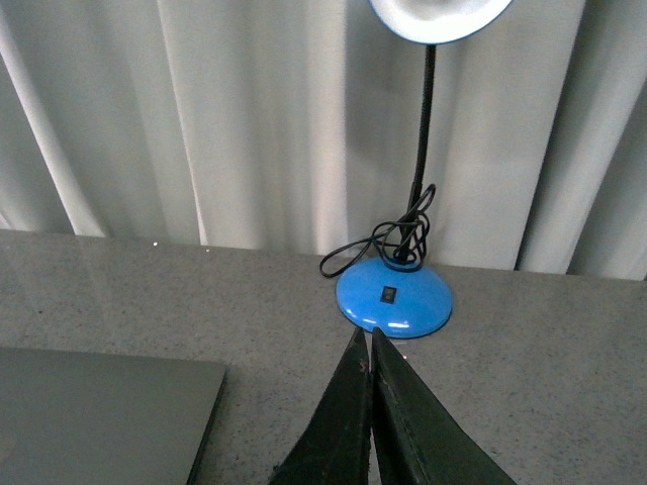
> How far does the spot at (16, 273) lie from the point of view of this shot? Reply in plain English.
51.7 centimeters.
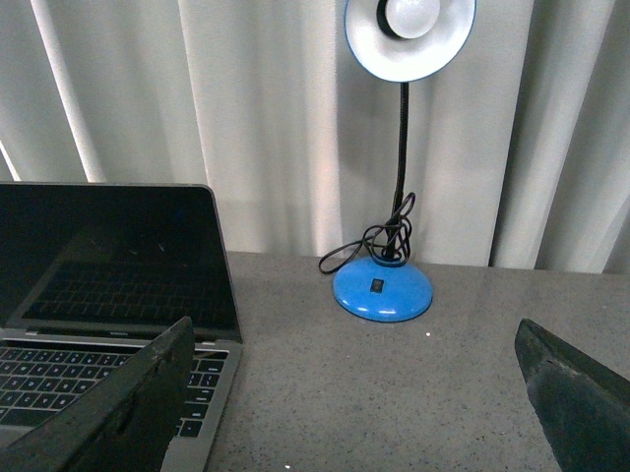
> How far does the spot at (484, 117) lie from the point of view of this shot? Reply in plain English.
49.9 centimeters.
